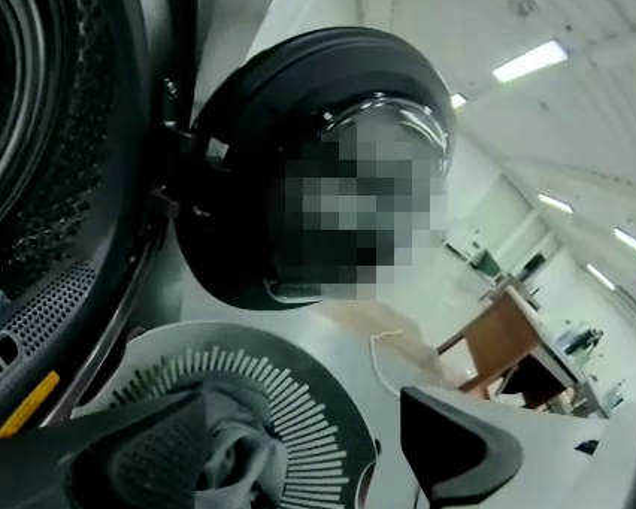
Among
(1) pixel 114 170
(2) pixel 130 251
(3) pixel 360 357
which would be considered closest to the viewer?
(1) pixel 114 170

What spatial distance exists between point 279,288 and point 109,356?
0.231m

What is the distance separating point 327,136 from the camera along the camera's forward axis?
0.635 ft

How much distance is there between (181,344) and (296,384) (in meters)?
0.192

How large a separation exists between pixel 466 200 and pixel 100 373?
6542 millimetres

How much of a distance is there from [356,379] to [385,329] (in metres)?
0.541

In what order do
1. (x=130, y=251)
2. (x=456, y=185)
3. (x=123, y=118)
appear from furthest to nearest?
(x=456, y=185)
(x=130, y=251)
(x=123, y=118)

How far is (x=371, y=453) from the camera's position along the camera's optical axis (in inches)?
9.01

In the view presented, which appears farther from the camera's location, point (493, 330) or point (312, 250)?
point (493, 330)

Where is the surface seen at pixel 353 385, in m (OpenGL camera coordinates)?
(0.115, -0.408, -0.631)

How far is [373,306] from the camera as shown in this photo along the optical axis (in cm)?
136.0

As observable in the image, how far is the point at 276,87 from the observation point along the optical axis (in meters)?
0.165

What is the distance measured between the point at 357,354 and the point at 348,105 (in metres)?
0.764

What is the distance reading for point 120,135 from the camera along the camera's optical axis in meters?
0.136

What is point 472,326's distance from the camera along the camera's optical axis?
1097mm

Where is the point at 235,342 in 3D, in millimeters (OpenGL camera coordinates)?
(-123, -130, -305)

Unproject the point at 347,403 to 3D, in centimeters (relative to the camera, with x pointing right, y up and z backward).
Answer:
(4.4, -21.2, -28.0)

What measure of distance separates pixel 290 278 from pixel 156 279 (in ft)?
0.612

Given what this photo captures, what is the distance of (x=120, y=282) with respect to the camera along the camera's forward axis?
0.205m

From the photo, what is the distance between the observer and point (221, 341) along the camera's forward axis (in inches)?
11.71

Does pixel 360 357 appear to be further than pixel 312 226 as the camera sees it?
Yes

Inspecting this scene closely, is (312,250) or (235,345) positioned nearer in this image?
(312,250)

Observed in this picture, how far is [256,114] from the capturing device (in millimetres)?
171
